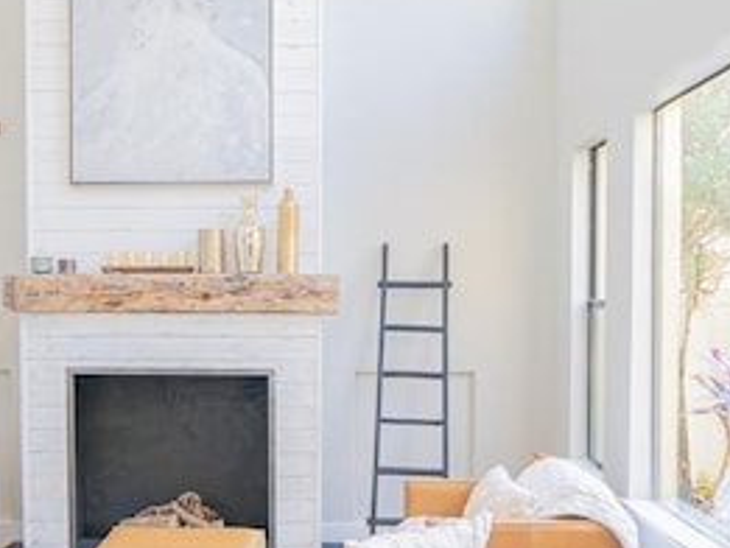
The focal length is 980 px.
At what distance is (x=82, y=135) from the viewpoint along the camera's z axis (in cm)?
572

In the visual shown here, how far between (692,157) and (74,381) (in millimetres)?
3541

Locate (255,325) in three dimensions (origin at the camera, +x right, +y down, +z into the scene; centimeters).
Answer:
(-63, 30, 562)

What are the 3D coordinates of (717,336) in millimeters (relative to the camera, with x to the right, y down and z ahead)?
(1351, 246, 3817)

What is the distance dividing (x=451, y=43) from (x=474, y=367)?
2.01 m

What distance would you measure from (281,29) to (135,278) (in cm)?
167

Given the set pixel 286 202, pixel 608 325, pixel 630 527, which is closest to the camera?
pixel 630 527

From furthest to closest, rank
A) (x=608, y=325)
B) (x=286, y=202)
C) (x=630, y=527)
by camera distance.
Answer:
(x=286, y=202), (x=608, y=325), (x=630, y=527)

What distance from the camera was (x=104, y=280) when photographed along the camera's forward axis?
5.48m

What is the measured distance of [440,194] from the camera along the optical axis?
6.16m

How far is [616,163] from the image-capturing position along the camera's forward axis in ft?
15.3

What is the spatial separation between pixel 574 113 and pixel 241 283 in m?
2.10

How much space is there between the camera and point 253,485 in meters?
5.89

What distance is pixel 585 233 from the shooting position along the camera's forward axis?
224 inches

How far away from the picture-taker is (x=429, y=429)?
6.14 meters

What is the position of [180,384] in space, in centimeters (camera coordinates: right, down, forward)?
(-111, 66, 583)

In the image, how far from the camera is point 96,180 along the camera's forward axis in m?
5.72

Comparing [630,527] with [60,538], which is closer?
[630,527]

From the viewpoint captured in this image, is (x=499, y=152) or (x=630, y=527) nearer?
(x=630, y=527)

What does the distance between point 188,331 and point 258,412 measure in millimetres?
689

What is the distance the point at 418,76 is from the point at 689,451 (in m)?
3.01

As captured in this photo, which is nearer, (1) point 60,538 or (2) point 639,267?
(2) point 639,267

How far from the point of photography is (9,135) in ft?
20.0
